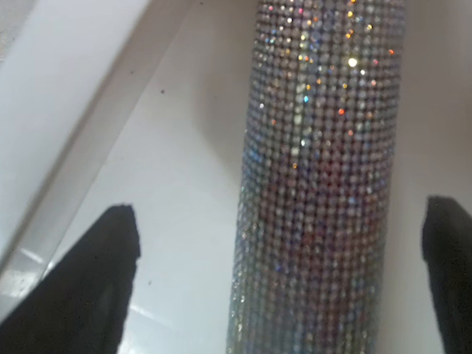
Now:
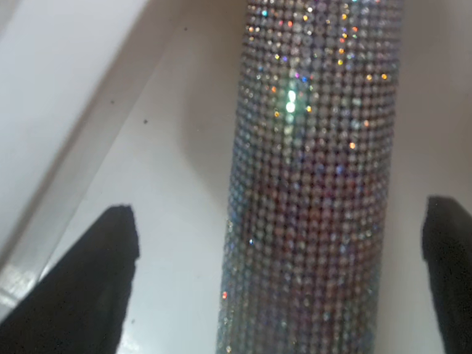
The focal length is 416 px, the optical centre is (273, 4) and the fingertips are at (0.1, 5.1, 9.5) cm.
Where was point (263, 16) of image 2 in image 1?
out of view
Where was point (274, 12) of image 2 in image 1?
out of view
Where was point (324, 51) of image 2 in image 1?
[333, 17]
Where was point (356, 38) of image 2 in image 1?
[364, 4]
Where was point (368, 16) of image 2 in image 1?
out of view
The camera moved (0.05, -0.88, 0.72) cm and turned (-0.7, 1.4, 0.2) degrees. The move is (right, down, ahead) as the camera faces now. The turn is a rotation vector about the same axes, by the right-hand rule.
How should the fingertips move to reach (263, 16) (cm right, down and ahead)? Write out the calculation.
In image 1: out of view, so can't triangulate
Depth by eye: about 10.0 cm
Right of the camera = (x - centre x) * depth / focal length = (263 - 273) * 10.0 / 416 = -0.2 cm
Down from the camera = (y - centre y) * depth / focal length = (16 - 4) * 10.0 / 416 = 0.3 cm
Offset = (right, down, depth) - fingertips = (-0.2, 0.3, 10.0) - (0.1, 5.1, 9.5) = (-0.3, -4.8, 0.5) cm
Is that point where the fingertips would close? no
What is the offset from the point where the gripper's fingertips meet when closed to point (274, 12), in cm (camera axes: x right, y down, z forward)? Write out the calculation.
In image 1: out of view, so can't triangulate
Depth by eye: about 9.9 cm
Right of the camera = (x - centre x) * depth / focal length = (274 - 273) * 9.9 / 416 = 0.0 cm
Down from the camera = (y - centre y) * depth / focal length = (12 - 4) * 9.9 / 416 = 0.2 cm
Offset = (right, down, depth) - fingertips = (0.0, 0.2, 9.9) - (0.1, 5.1, 9.5) = (-0.1, -4.9, 0.4) cm
Is that point where the fingertips would close? no
